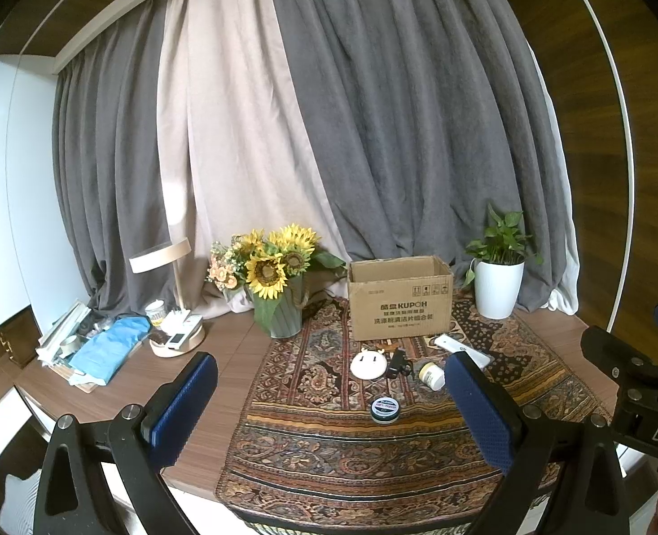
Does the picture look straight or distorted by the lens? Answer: It looks distorted by a wide-angle lens, with lines bending near the edges.
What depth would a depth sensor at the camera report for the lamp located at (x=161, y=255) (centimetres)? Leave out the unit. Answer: 56.5
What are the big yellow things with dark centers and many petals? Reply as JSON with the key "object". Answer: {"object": "sunflowers"}
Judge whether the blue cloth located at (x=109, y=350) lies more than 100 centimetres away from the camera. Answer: no
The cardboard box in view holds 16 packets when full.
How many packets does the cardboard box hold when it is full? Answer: 16 packets
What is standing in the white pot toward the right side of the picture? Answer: a green leafy plant
